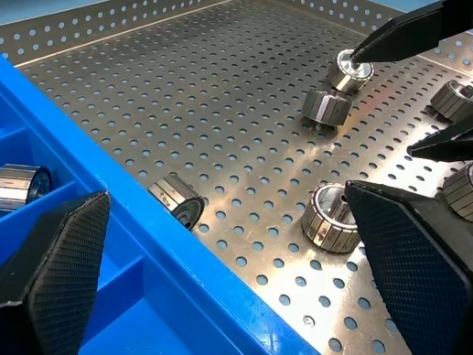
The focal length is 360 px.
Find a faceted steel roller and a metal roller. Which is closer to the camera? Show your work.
Faceted steel roller: at (464, 188), depth: about 25.2 cm
Metal roller: at (327, 221), depth: about 21.4 cm
Depths: 21.4 < 25.2
Closer to the camera: metal roller
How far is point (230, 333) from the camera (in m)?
0.121
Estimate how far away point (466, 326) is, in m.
0.061
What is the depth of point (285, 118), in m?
0.331
